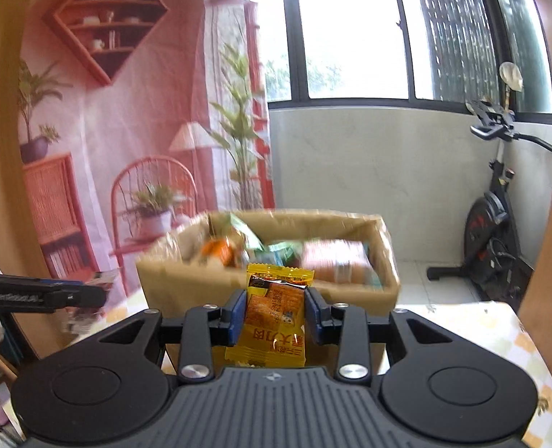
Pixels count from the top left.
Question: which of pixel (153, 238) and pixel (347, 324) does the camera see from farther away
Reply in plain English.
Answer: Pixel (153, 238) is the more distant one.

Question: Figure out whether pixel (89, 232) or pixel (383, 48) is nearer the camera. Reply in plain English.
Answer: That would be pixel (89, 232).

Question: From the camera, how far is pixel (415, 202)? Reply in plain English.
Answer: I'd estimate 1.69 m.

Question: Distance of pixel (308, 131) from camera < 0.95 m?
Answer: No

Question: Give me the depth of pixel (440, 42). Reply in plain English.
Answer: I'd say 1.40 m.

